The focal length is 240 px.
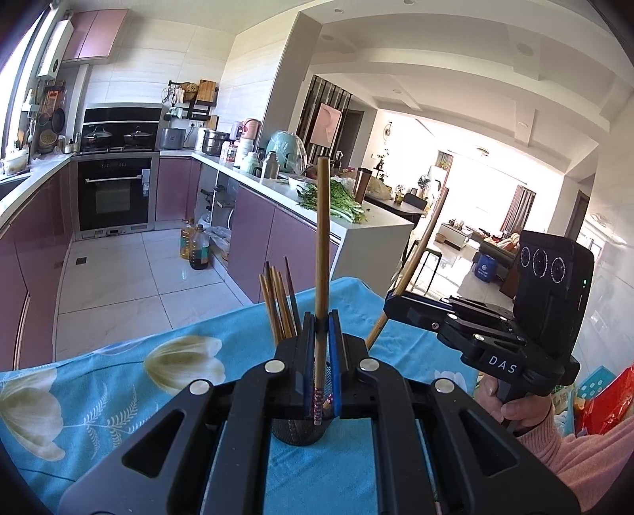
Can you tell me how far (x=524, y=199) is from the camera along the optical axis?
3984 millimetres

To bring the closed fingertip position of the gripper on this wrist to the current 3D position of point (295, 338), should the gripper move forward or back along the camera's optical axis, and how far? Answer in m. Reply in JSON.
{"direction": "back", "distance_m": 0.031}

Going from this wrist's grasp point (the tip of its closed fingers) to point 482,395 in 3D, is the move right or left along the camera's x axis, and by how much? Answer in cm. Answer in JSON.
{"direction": "right", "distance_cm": 14.6}

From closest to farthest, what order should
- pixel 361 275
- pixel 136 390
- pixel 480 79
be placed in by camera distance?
pixel 136 390 < pixel 361 275 < pixel 480 79

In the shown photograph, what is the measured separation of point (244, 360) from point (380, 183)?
243.4 centimetres

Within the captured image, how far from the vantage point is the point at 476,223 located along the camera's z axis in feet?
16.154

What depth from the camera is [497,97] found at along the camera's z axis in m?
1.871

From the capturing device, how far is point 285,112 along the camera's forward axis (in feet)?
5.554

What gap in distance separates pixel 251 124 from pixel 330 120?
2.413 metres

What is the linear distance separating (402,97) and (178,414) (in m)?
4.521

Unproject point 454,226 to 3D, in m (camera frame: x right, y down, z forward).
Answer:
(2.943, -0.650, 4.723)

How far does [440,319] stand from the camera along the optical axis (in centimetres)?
15.0

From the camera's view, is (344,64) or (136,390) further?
(344,64)

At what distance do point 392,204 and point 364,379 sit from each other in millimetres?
2377

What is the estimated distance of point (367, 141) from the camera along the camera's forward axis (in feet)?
14.024

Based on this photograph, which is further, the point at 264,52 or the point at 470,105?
the point at 470,105

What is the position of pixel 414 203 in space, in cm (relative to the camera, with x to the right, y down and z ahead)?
(113.7, -63.6, 272.3)

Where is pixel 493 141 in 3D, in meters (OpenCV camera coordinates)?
(3.158, -2.089, 3.229)

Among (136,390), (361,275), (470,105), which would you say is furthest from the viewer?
(470,105)

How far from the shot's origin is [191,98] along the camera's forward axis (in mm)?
1964

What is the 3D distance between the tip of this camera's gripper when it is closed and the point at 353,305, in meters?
0.452

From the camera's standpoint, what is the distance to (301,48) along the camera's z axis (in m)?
1.429

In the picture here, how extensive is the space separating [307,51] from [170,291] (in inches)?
82.87

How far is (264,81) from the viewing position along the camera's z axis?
155.9 centimetres

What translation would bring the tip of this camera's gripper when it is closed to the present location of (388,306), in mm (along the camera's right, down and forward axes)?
(51, 2, 41)

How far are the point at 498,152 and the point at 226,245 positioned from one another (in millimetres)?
5406

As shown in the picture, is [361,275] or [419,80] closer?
[361,275]
